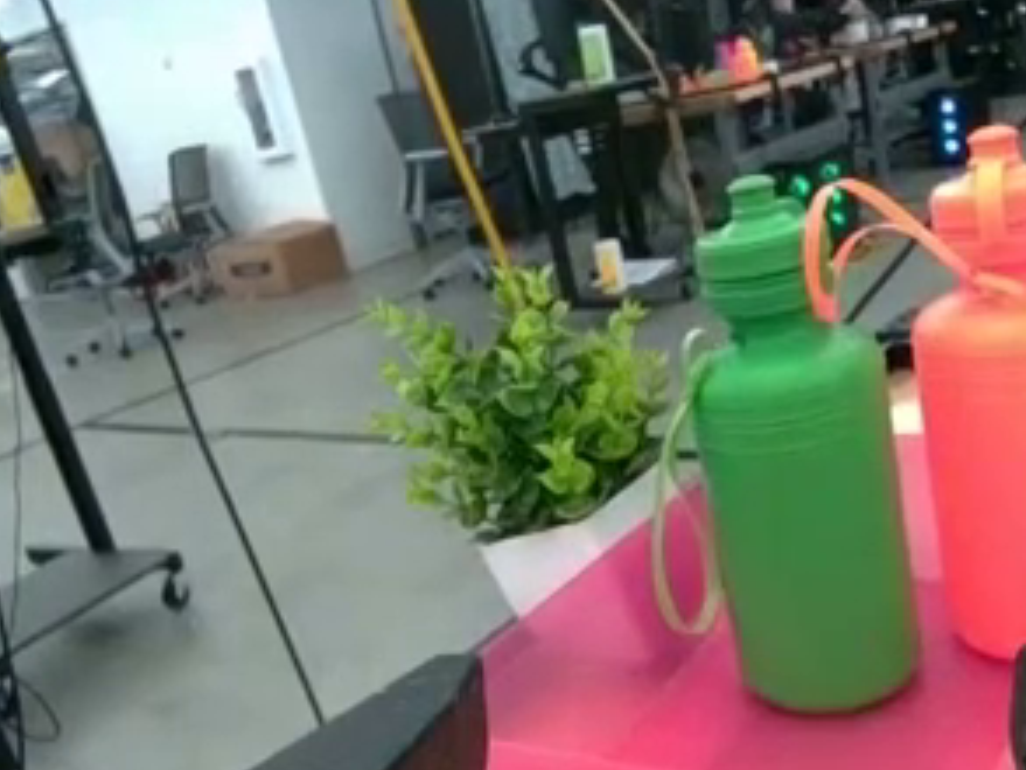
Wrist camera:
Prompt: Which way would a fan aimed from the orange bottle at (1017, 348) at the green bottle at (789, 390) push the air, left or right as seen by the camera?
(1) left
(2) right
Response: 1

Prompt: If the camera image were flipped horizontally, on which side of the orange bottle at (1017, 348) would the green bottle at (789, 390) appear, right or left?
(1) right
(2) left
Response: 1

